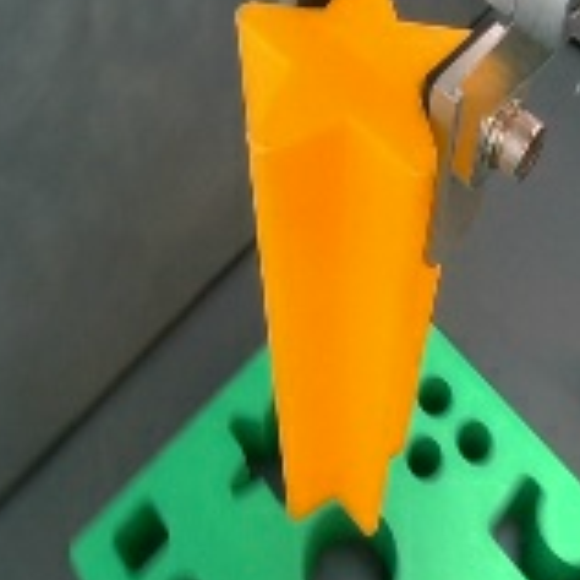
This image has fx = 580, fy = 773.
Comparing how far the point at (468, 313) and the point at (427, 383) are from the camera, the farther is the point at (468, 313).
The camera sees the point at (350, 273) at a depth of 14 centimetres.
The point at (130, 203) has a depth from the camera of 43 centimetres.
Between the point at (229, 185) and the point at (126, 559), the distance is 23 centimetres.
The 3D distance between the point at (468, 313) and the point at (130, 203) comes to 26 centimetres.
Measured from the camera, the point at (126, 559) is 35 centimetres away.
